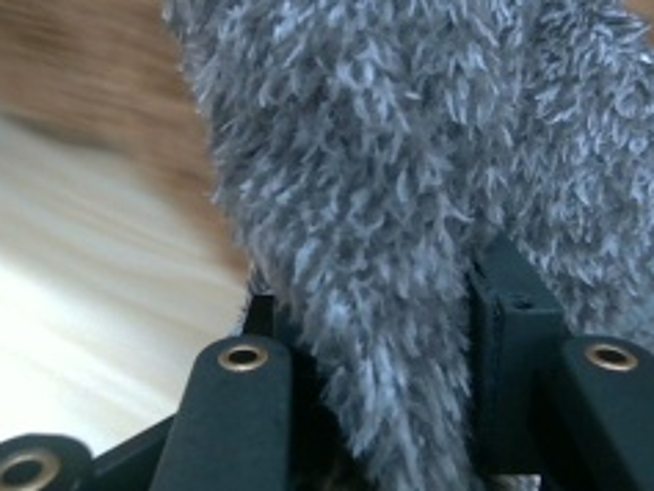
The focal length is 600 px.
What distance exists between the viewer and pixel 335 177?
7.7 centimetres

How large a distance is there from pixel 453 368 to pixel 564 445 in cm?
1.6

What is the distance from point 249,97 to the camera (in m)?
0.08

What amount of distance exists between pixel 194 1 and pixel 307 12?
0.01 meters

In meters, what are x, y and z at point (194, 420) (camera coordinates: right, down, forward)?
(-0.014, 0.018, 0.063)

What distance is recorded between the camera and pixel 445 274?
79mm

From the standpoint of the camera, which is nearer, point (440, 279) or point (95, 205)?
point (440, 279)

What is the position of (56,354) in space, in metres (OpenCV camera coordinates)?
(-0.087, 0.035, 0.195)

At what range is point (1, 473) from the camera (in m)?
0.06

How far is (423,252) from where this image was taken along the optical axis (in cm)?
7.8

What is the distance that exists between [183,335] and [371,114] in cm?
14.4

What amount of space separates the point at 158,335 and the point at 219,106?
0.14 m

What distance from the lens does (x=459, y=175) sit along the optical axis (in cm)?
8.4

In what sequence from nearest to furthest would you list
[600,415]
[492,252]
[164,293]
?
[600,415]
[492,252]
[164,293]

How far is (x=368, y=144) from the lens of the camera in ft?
0.25

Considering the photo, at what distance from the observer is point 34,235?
21.4cm

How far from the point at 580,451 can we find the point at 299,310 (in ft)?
0.12

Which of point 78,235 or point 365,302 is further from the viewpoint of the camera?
point 78,235

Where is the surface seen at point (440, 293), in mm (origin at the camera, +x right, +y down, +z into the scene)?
(15, 6, 78)

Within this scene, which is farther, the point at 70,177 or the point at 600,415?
the point at 70,177

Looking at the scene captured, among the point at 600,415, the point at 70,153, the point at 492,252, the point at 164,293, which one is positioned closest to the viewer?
the point at 600,415

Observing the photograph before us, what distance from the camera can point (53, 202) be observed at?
0.22 meters

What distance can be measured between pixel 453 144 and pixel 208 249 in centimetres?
14.7
